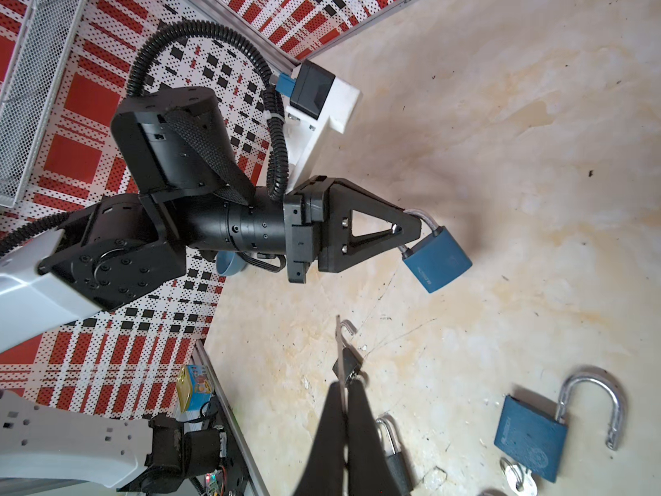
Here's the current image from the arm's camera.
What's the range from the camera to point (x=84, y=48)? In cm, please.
The depth is 54.0 centimetres.
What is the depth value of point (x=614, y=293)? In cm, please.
I'd estimate 17.8 centimetres.
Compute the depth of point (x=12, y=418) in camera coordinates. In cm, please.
Close to 30.9 centimetres.
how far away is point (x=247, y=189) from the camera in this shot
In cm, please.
Approximately 22.1 centimetres.
